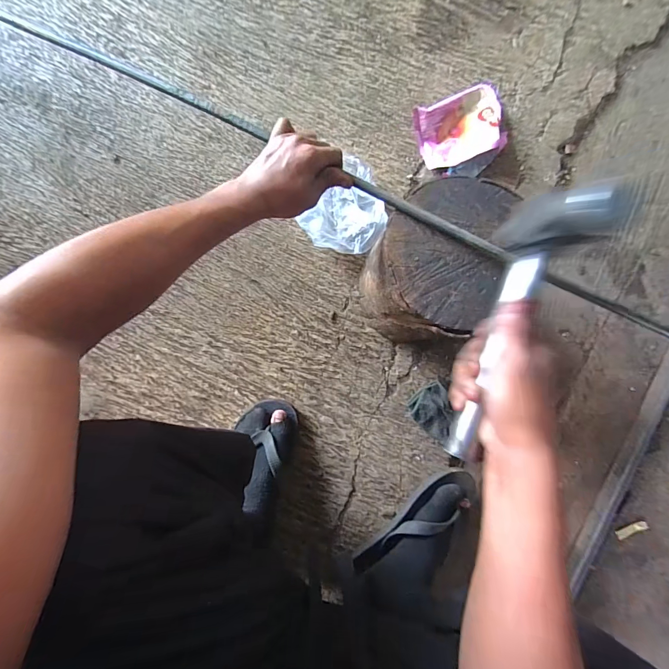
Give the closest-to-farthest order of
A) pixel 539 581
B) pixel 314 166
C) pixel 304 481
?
pixel 539 581 < pixel 314 166 < pixel 304 481

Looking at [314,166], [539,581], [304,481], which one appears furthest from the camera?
[304,481]

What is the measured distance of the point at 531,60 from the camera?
632 millimetres

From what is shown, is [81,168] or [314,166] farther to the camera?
[81,168]

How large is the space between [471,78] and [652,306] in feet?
1.768

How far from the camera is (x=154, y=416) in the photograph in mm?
590

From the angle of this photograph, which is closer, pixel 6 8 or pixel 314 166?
pixel 314 166

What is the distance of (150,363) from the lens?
0.592 m

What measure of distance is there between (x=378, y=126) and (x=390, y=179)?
0.099 m

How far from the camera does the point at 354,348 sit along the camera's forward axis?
600 mm

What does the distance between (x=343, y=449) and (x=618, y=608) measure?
0.581 metres

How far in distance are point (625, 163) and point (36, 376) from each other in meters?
0.901

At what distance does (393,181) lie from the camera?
2.008 ft

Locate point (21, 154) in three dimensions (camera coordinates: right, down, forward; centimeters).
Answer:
(-55.0, -31.5, 59.8)

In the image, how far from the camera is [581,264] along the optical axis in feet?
2.059

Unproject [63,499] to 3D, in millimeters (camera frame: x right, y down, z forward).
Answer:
(-124, 76, 155)

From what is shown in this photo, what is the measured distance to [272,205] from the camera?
374mm

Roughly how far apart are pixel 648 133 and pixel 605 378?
474mm

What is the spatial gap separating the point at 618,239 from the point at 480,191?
422 millimetres

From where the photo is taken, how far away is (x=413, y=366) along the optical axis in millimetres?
603

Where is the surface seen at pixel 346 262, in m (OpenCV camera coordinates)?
(0.021, -0.129, 0.608)

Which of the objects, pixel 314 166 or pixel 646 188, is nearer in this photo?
pixel 314 166

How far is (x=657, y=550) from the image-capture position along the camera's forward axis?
0.630 metres
